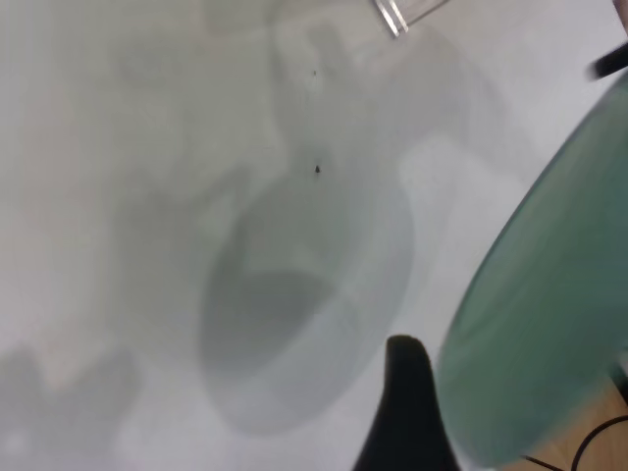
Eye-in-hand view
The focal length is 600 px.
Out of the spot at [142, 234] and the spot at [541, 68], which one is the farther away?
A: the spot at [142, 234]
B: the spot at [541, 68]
B
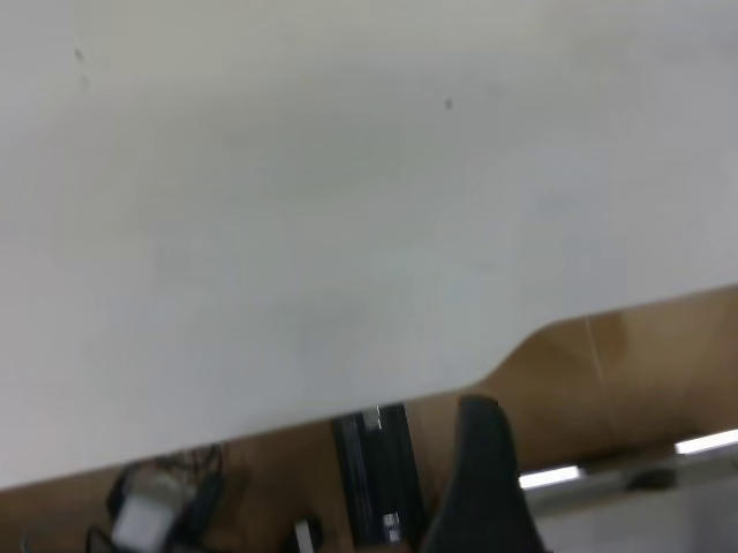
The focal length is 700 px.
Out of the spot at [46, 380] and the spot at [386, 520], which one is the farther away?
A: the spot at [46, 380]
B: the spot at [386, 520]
B
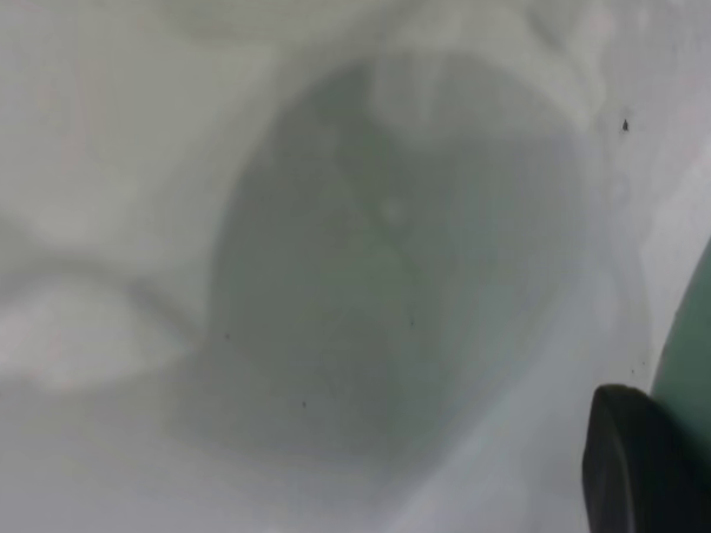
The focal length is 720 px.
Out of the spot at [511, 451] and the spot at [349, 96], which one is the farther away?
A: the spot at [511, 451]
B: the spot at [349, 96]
A
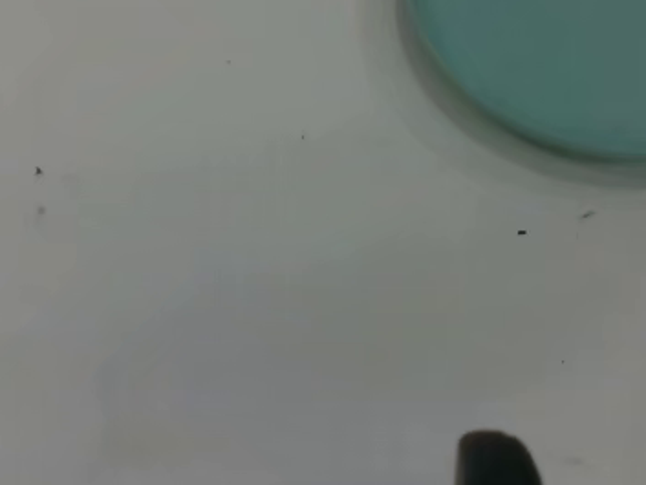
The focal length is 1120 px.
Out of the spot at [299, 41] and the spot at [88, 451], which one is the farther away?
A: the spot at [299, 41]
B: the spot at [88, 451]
A
